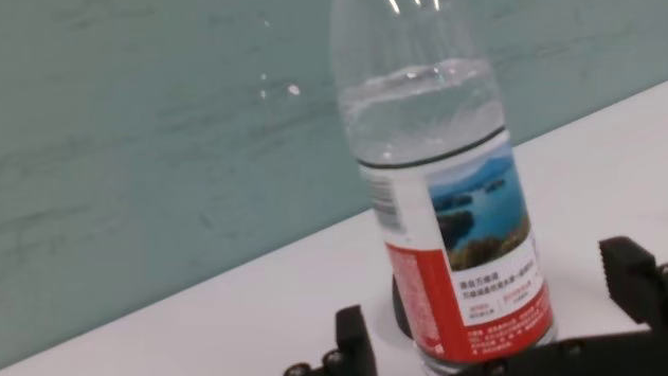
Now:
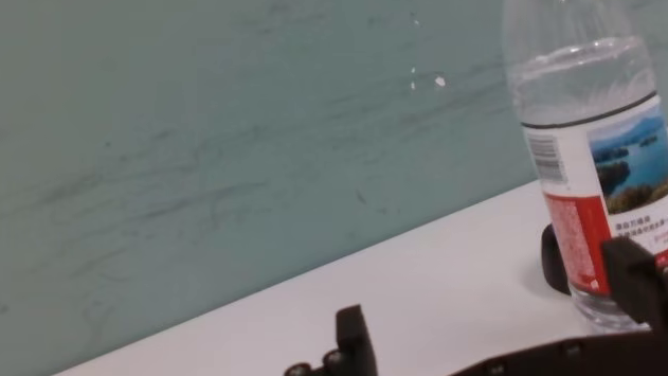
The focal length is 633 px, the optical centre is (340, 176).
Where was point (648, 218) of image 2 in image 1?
[496, 275]
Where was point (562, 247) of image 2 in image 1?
[405, 303]
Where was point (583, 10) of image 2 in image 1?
[421, 25]
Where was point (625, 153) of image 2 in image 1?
[468, 200]
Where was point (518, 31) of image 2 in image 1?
[347, 48]
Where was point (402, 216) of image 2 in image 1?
[253, 240]
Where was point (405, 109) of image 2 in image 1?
[255, 121]
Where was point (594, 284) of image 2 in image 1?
[439, 348]
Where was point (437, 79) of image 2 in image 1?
[291, 88]
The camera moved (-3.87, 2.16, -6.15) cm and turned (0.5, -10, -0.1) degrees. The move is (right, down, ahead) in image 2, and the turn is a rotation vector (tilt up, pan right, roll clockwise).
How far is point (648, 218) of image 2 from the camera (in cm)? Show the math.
In image 1: (496, 275)
Lens distortion: small
Corrected for the turn = (496, 275) rotated by (-0.5, 10, 0.1) degrees = (620, 287)
Disparity in y = 287 - 218 = 69 px
Pixels from centre = 287 - 176 = 111 px
Depth = (focal length × move down - pixels from centre × move ahead) / disparity = (633 × 2.16 - 111 × (-6.15)) / 69 = (1367.28 - (-682.65)) / 69 = 2049.93 / 69 = 29.7 cm
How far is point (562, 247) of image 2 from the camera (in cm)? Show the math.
In image 1: (405, 303)
Lens distortion: small
Corrected for the turn = (405, 303) rotated by (-0.5, 10, 0.1) degrees = (520, 313)
Disparity in y = 313 - 247 = 66 px
Pixels from centre = 313 - 176 = 137 px
Depth = (focal length × move down - pixels from centre × move ahead) / disparity = (633 × 2.16 - 137 × (-6.15)) / 66 = (1367.28 - (-842.55)) / 66 = 2209.83 / 66 = 33.5 cm
